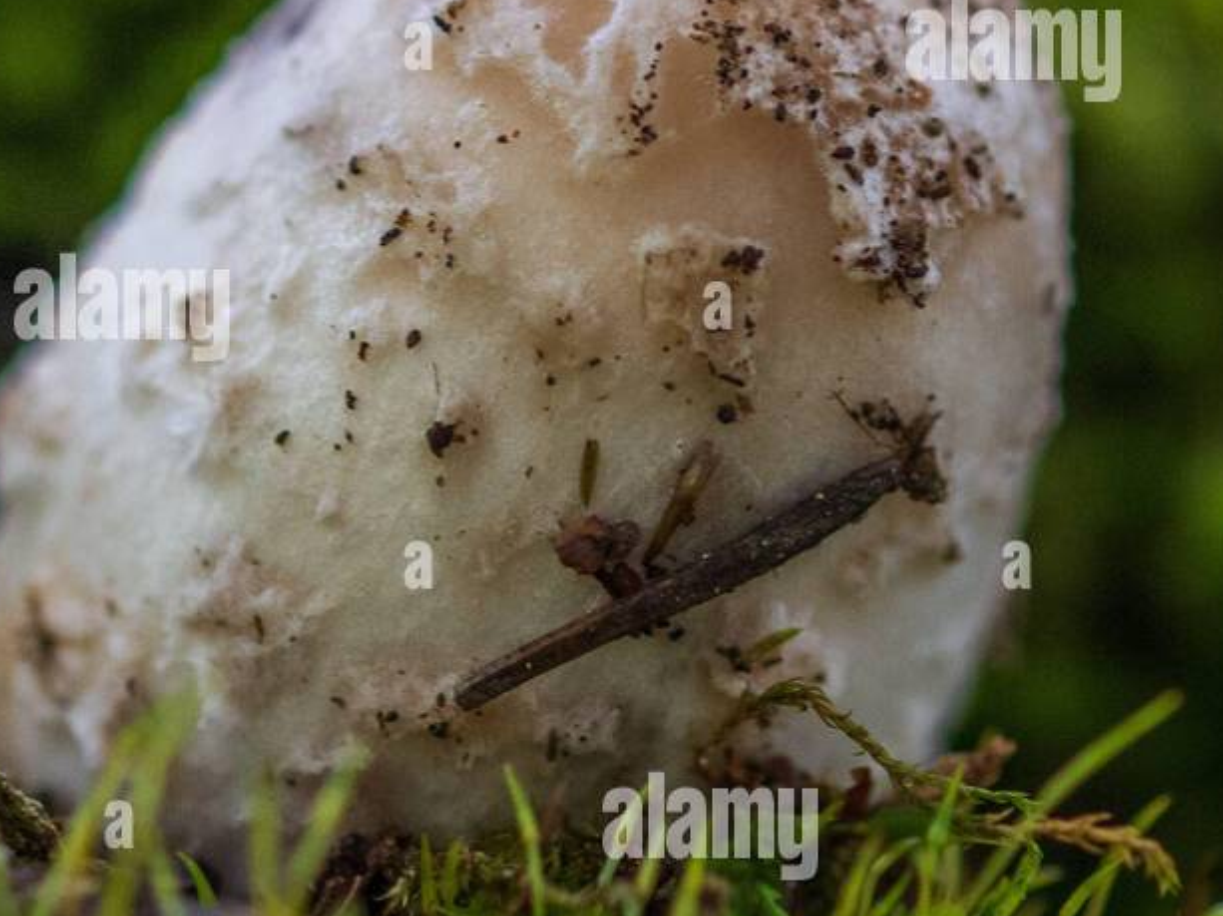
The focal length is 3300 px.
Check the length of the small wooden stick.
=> approximately 2.0cm
